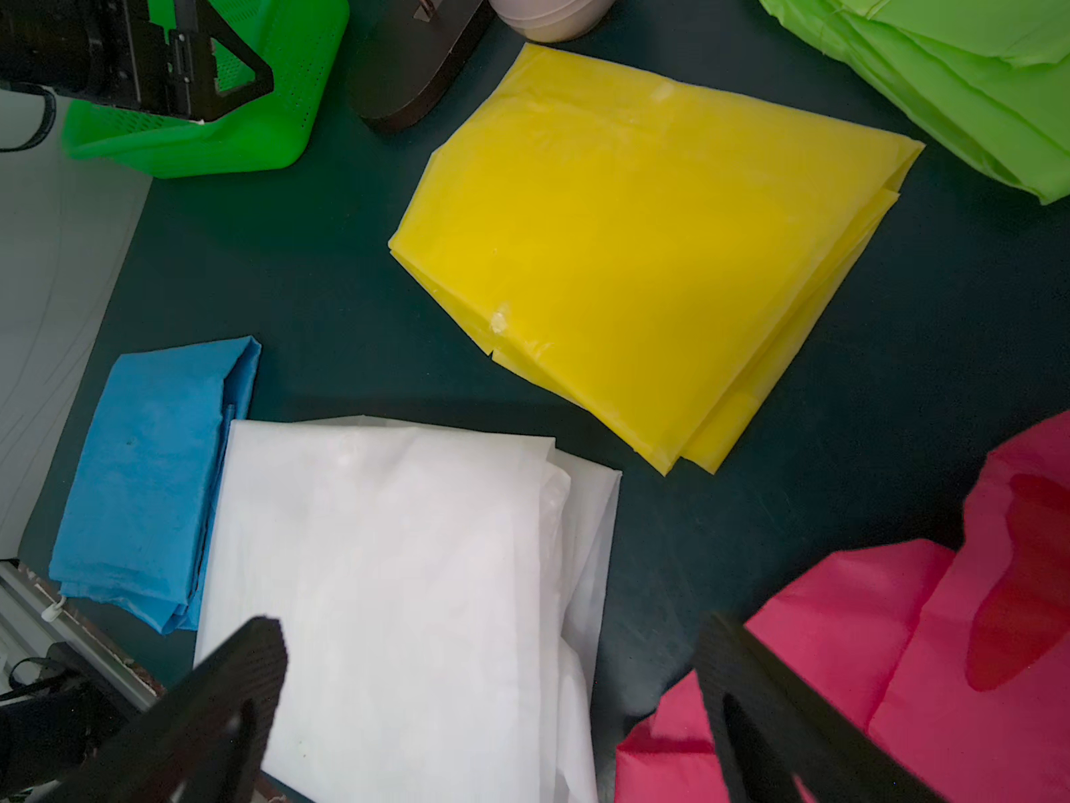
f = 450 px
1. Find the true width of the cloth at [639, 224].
Around 26.9 cm, I'd say.
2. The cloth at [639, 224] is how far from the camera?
Roughly 26.6 cm.
